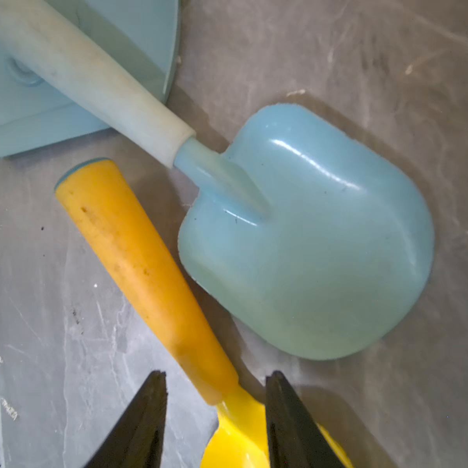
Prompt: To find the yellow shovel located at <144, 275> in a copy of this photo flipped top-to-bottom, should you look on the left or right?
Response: Left

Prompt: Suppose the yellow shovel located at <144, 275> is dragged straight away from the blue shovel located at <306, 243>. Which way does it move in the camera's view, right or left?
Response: Left

